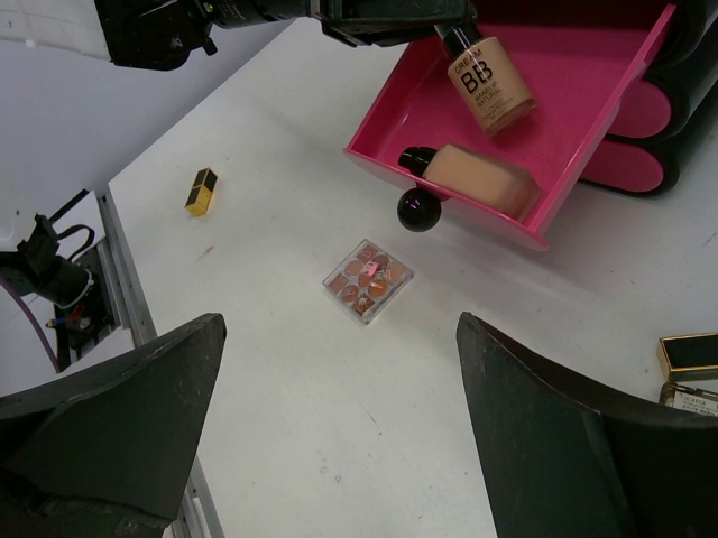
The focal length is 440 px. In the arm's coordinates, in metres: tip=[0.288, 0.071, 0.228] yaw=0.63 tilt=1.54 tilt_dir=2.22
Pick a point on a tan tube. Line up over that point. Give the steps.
Tan tube: at (477, 179)
Where the gripper would land: (473, 468)
Gap right in the image ≈ 0.050 m
Gap up in the image ≈ 0.135 m
Image right, in the arm's axes = (cos(yaw), sin(yaw)) = (cos(0.63), sin(0.63)) = (0.808, 0.589)
Image up, in the arm's axes = (-sin(yaw), cos(yaw)) = (-0.589, 0.808)
Move = gap right × image right + gap up × image up = 0.050 × (0.808, 0.589) + 0.135 × (-0.589, 0.808) = (-0.039, 0.139) m
New position = tip + move = (0.288, 0.071) + (-0.039, 0.139) = (0.249, 0.210) m
Length of the move = √((-0.039)² + 0.139²) = 0.144 m
Lined up already (within 0.02 m)? 0.144 ≥ 0.02, so no
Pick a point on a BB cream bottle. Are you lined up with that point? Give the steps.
BB cream bottle: at (491, 87)
Where the gripper would land: (473, 468)
Gap right in the image ≈ 0.073 m
Gap up in the image ≈ 0.178 m
Image right, in the arm's axes = (cos(yaw), sin(yaw)) = (cos(0.63), sin(0.63)) = (0.808, 0.589)
Image up, in the arm's axes = (-sin(yaw), cos(yaw)) = (-0.589, 0.808)
Move = gap right × image right + gap up × image up = 0.073 × (0.808, 0.589) + 0.178 × (-0.589, 0.808) = (-0.046, 0.187) m
New position = tip + move = (0.288, 0.071) + (-0.046, 0.187) = (0.242, 0.258) m
Length of the move = √((-0.046)² + 0.187²) = 0.193 m
Lined up (within 0.02 m)? 0.193 ≥ 0.02, so no
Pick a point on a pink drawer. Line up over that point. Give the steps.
Pink drawer: at (387, 118)
Where the gripper would land: (473, 468)
Gap right in the image ≈ -0.006 m
Gap up in the image ≈ 0.238 m
Image right, in the arm's axes = (cos(yaw), sin(yaw)) = (cos(0.63), sin(0.63)) = (0.808, 0.589)
Image up, in the arm's axes = (-sin(yaw), cos(yaw)) = (-0.589, 0.808)
Move = gap right × image right + gap up × image up = -0.006 × (0.808, 0.589) + 0.238 × (-0.589, 0.808) = (-0.145, 0.189) m
New position = tip + move = (0.288, 0.071) + (-0.145, 0.189) = (0.143, 0.260) m
Length of the move = √((-0.145)² + 0.189²) = 0.238 m
Lined up already (within 0.02 m)? 0.238 ≥ 0.02, so no
